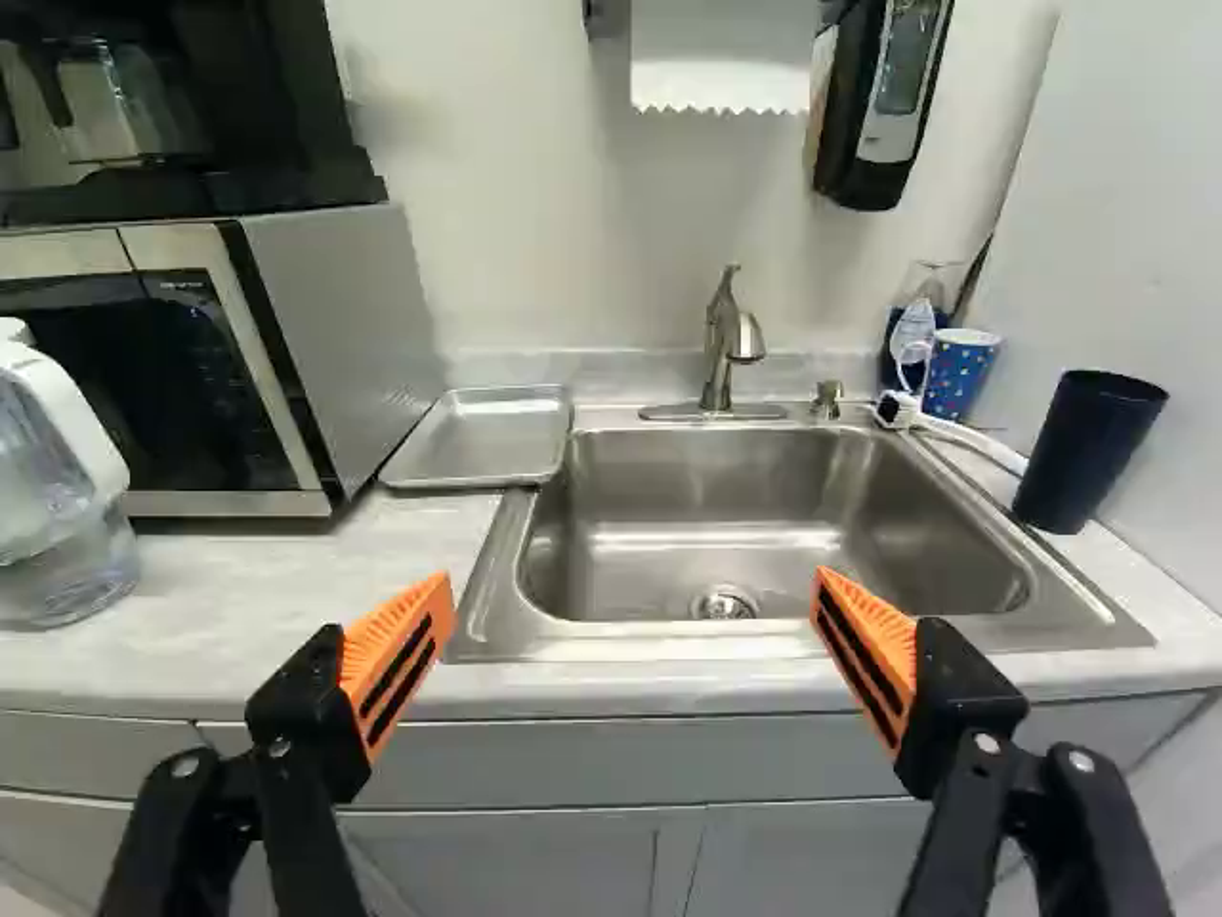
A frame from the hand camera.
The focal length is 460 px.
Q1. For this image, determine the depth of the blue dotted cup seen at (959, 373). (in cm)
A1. Its depth is about 68.7 cm.

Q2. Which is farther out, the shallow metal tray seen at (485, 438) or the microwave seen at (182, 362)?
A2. Farther: the shallow metal tray

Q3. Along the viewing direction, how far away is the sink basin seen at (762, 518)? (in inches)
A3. Somewhere near 31.8 in.

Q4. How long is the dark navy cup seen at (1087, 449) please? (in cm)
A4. My estimate is 18.2 cm.

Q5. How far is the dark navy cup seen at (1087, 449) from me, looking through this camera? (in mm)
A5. Its depth is about 460 mm.

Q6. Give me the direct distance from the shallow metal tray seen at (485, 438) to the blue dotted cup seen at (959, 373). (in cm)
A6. The distance is about 73.1 cm.

